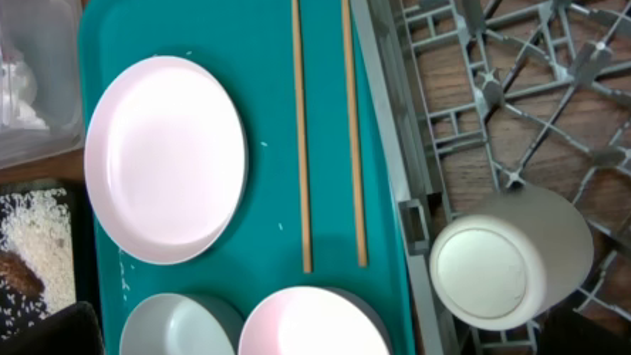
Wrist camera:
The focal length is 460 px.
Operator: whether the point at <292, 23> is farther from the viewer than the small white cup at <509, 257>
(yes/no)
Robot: yes
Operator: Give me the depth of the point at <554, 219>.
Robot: ~24 cm
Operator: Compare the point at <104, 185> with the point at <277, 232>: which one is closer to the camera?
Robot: the point at <277, 232>
